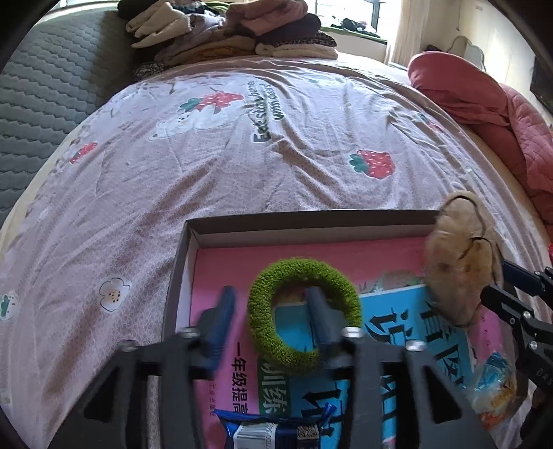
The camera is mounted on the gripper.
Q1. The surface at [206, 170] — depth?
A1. The surface at [206, 170] sits 21.4 cm from the camera.

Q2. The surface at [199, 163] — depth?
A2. The surface at [199, 163] sits 21.9 cm from the camera.

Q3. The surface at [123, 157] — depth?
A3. The surface at [123, 157] sits 23.5 cm from the camera.

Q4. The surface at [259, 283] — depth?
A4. The surface at [259, 283] sits 12.9 cm from the camera.

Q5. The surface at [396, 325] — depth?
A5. The surface at [396, 325] sits 12.7 cm from the camera.

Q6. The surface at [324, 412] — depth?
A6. The surface at [324, 412] sits 9.7 cm from the camera.

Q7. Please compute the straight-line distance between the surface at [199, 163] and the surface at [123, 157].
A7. As the crow flies, the surface at [199, 163] to the surface at [123, 157] is 13.6 cm.

